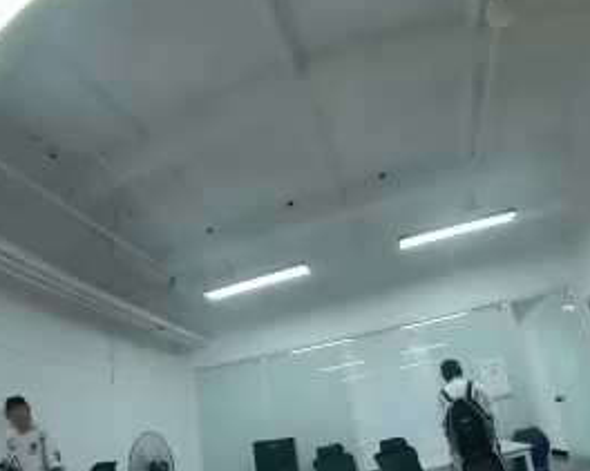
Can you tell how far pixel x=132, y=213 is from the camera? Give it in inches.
155.5 inches
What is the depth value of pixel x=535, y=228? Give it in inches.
179.8 inches
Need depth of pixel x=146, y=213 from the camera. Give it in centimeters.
400.2 centimeters
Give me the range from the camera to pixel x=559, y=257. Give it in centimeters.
421.1 centimeters
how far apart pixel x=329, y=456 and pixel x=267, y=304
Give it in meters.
2.438 meters
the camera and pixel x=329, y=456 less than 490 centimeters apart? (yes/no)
yes
